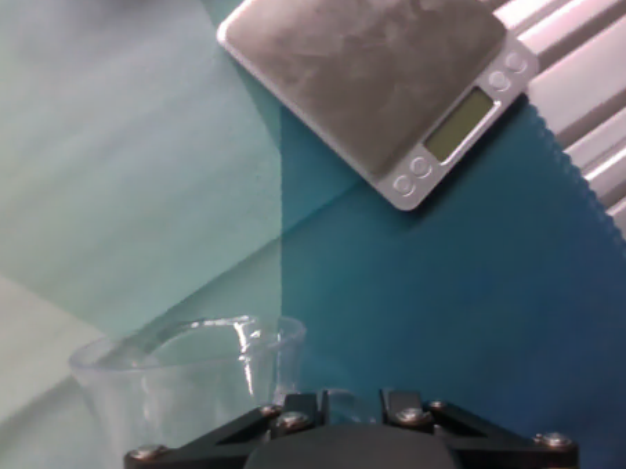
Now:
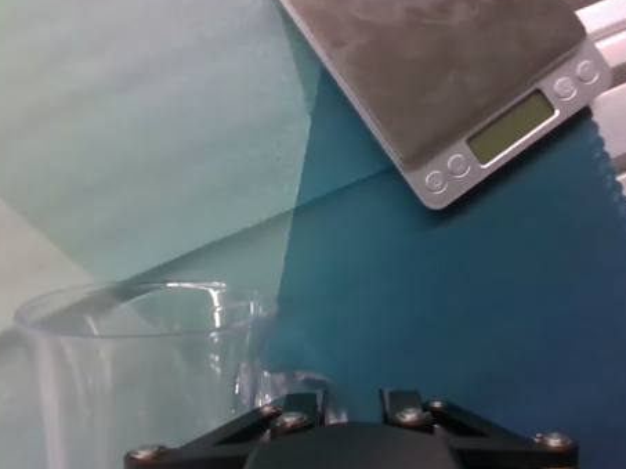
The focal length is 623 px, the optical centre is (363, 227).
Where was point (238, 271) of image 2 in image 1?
[242, 302]
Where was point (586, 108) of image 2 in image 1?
[522, 95]
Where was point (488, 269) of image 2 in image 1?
[467, 255]
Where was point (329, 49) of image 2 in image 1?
[283, 86]
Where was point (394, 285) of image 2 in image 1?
[385, 287]
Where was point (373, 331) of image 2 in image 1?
[375, 333]
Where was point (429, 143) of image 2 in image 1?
[389, 151]
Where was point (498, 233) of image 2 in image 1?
[469, 221]
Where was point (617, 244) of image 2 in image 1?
[578, 209]
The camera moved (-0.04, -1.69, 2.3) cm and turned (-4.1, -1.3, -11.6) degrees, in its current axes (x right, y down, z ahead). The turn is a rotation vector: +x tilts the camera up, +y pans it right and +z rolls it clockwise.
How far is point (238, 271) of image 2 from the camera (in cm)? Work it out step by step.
In image 1: (242, 302)
Lens distortion: small
Without the rotation = (242, 302) rotated by (4.1, 1.3, 11.6) degrees = (249, 233)
Shift in y = 233 - 271 = -38 px
Pixels from centre = 233 - 227 = 6 px
Depth = (focal length · move down - pixels from centre · move ahead) / shift = (623 · (-1.69) - 6 · 2.3) / (-38) = (-1052.87 - 13.8) / (-38) = -1066.67 / (-38) = 28.1 cm
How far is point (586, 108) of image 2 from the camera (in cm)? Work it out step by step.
In image 1: (522, 95)
Lens distortion: small
Without the rotation = (522, 95) rotated by (4.1, 1.3, 11.6) degrees = (568, 84)
Shift in y = 84 - 108 = -24 px
Pixels from centre = 84 - 227 = -143 px
Depth = (focal length · move down - pixels from centre · move ahead) / shift = (623 · (-1.69) - (-143) · 2.3) / (-24) = (-1052.87 - (-328.9)) / (-24) = -723.97 / (-24) = 30.2 cm
